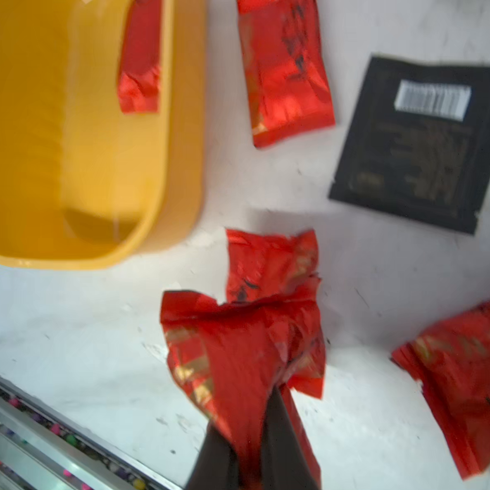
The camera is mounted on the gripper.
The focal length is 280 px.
Before I do anything, I need to know how wide the barcode label is. Answer in centimeters. 1.8
What's the distance from my viewpoint to the black sachet in centimeters? 16.1
the depth at the barcode label in centimeters? 16.1
